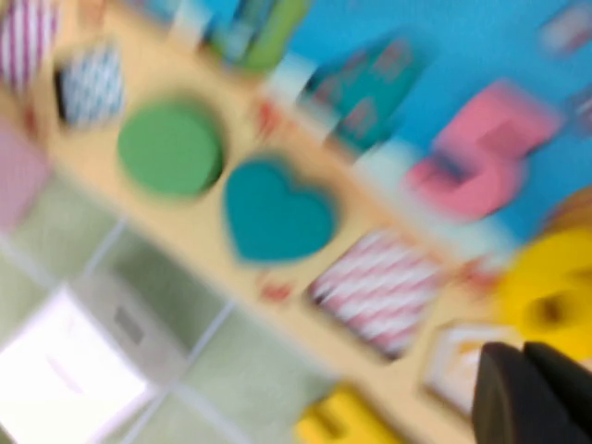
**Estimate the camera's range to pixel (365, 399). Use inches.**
7.3 inches.

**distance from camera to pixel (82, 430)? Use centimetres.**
19.4 centimetres.

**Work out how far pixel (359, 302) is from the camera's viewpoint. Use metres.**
0.178 metres.

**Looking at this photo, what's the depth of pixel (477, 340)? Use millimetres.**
169 millimetres.

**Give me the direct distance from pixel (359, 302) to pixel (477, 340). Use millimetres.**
37 millimetres.

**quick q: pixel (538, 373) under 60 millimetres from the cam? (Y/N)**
N.

